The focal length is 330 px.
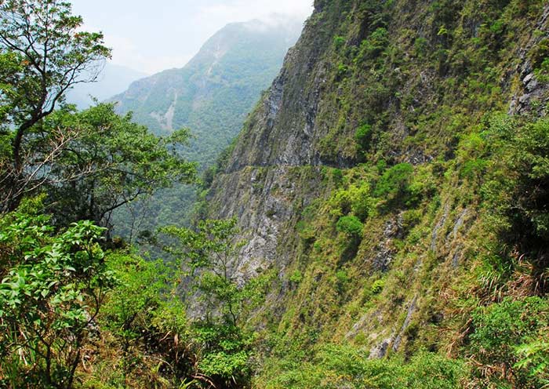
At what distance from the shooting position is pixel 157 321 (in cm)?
558

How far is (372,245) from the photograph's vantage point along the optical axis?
56.4ft

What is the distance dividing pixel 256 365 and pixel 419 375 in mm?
3016

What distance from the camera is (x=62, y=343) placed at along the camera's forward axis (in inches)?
157

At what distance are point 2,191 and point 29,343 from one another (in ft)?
21.4

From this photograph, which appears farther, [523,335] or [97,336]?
[97,336]

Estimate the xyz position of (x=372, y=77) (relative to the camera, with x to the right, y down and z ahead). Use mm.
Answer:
(7284, -8677, 24547)

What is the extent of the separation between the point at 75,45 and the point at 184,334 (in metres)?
8.42

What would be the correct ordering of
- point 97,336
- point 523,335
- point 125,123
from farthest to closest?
1. point 125,123
2. point 97,336
3. point 523,335

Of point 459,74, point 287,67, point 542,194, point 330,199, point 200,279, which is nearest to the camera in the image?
point 542,194

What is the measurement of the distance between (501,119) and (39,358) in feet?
33.5

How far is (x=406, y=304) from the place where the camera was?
36.2 ft

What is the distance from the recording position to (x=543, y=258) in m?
6.09

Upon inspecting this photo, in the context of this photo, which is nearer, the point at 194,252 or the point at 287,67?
the point at 194,252

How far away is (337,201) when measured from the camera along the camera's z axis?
22172 mm

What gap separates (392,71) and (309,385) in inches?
845

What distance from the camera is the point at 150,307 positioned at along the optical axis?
5.68m

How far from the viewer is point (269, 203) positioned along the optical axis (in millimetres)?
36281

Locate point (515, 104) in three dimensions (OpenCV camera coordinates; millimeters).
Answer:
(7328, -2729, 10078)

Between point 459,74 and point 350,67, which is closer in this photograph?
point 459,74

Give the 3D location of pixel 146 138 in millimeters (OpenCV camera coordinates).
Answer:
(-5147, -2251, 13312)

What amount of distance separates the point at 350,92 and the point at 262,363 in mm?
22045

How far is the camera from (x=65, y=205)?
12.4 metres
